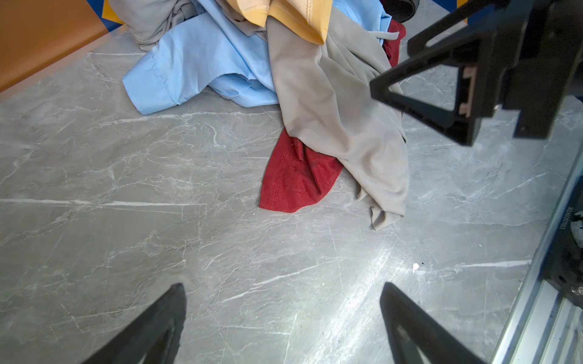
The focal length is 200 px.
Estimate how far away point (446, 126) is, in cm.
13.7
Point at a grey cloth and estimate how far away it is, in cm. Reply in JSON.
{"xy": [351, 128], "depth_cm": 25.8}
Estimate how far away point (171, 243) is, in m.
0.259
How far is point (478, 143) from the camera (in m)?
0.340
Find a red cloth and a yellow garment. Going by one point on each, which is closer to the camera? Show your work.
Red cloth: at (302, 172), depth: about 28.7 cm
Yellow garment: at (304, 15), depth: about 22.4 cm
Depths: 22.4 < 28.7
Closer: yellow garment
